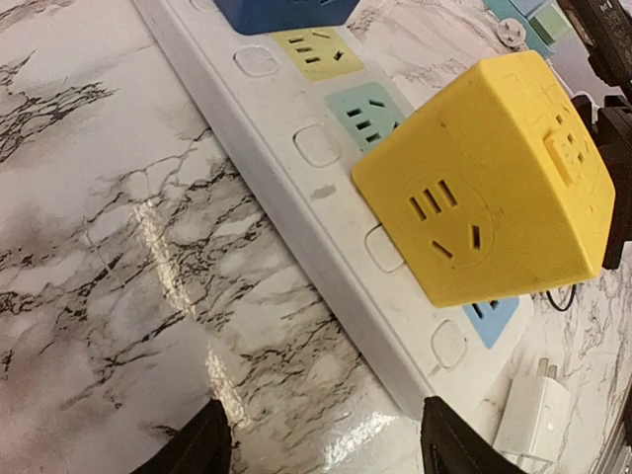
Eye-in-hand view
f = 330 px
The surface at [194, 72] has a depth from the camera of 4.4 in.
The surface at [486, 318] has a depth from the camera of 4.7 in.
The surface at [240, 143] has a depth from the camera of 4.4 in.
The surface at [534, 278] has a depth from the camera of 2.9 in.
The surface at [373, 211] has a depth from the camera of 4.4 in.
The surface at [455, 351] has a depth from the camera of 4.3 in.
